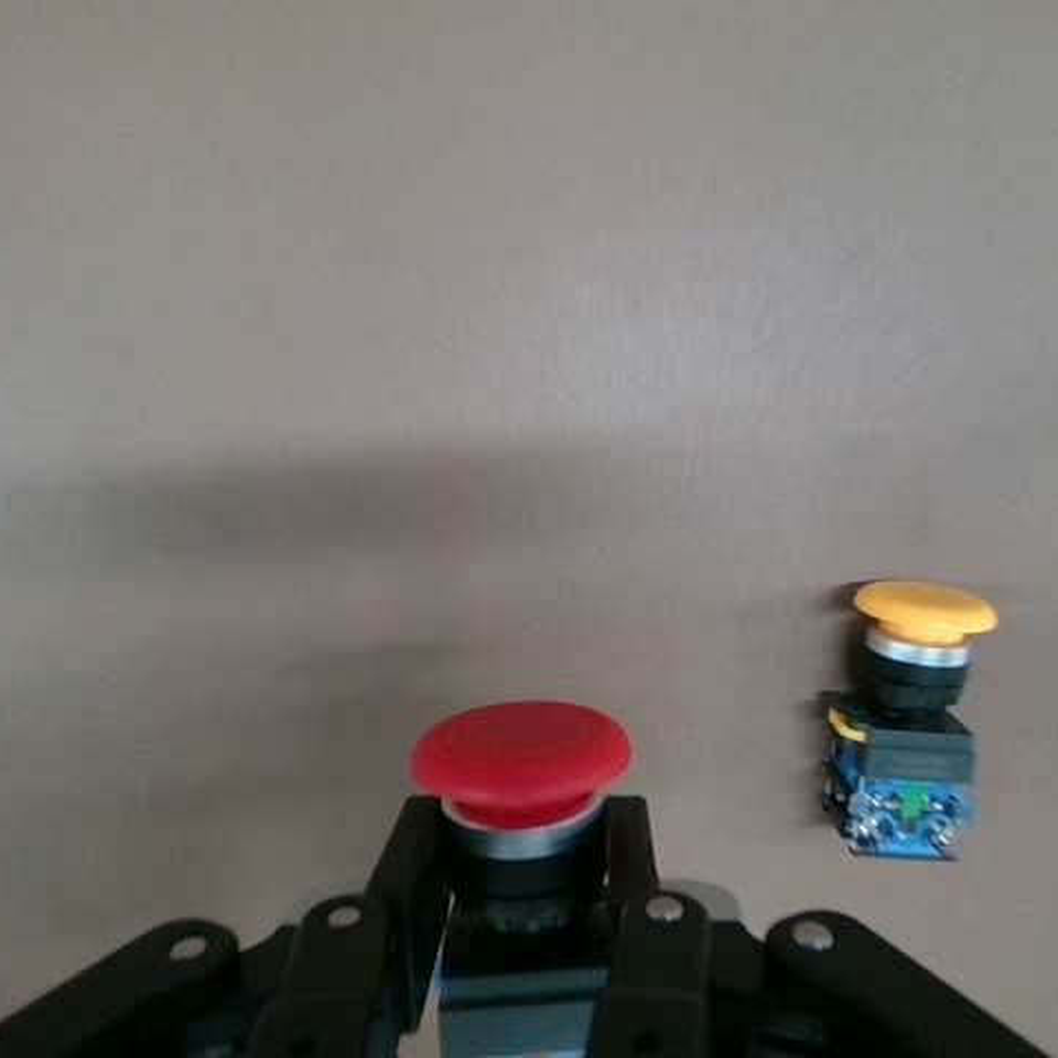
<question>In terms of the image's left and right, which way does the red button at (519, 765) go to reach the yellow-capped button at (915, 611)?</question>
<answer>right</answer>
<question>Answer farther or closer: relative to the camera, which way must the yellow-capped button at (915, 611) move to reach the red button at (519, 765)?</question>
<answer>closer</answer>
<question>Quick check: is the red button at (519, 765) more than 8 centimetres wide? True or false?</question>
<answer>false</answer>
